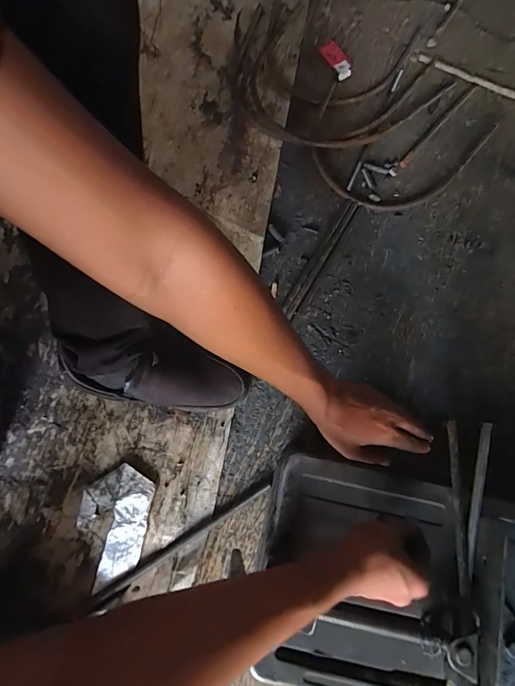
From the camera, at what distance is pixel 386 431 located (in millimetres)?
404

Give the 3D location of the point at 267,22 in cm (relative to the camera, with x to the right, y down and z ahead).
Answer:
(2.1, -63.4, 74.0)

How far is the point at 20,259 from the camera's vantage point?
2.044ft

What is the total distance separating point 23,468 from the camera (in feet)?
1.733

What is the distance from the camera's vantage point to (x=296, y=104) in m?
0.718

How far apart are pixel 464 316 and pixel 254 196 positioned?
16.00 inches

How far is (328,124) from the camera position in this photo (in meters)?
0.717

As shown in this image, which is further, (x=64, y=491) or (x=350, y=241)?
(x=350, y=241)

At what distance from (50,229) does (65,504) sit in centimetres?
44.1

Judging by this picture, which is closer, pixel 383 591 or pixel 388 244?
pixel 383 591

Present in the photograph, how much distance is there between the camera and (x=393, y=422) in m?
0.410

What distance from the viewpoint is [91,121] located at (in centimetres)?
20.1

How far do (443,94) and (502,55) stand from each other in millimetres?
178

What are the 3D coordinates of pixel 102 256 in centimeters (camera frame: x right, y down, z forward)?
(-9.3, -5.2, 22.7)

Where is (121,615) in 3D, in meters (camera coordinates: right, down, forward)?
(-0.094, 0.188, 0.256)

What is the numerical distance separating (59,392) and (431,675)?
595mm

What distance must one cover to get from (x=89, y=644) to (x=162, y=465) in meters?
0.299

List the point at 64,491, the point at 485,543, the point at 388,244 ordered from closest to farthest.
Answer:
the point at 485,543 < the point at 64,491 < the point at 388,244

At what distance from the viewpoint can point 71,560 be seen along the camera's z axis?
493 mm

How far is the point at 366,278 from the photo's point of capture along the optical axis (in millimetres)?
620

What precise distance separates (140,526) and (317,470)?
0.827 ft

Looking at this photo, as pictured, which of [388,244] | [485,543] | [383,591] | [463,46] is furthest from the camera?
[463,46]

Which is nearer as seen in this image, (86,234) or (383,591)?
(86,234)
